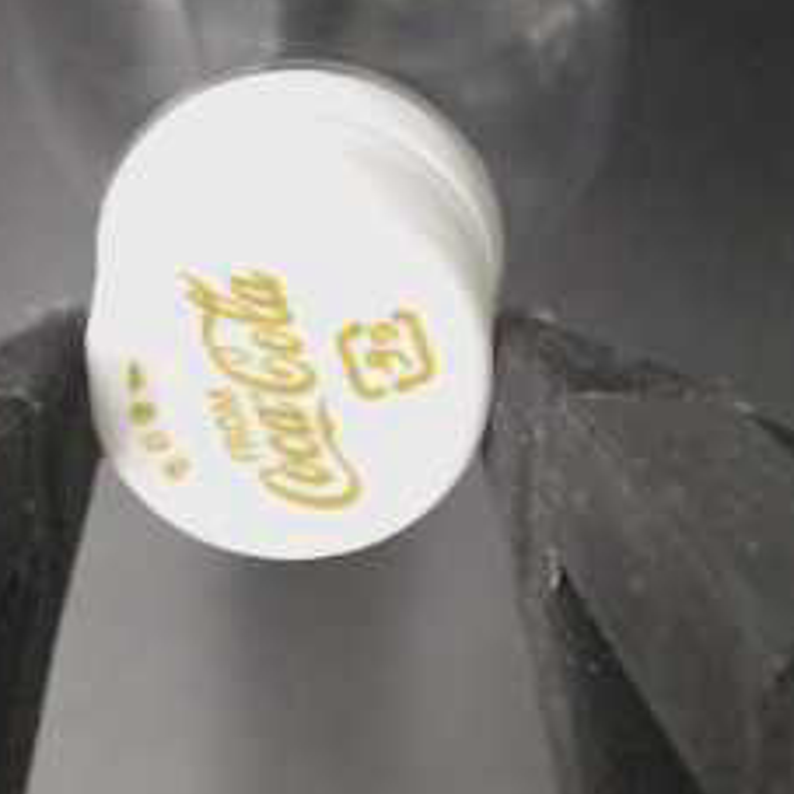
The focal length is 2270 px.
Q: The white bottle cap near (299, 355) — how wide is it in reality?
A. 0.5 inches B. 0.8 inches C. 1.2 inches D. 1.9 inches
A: C
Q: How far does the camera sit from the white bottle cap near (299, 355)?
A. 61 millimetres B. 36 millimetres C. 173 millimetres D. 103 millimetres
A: C
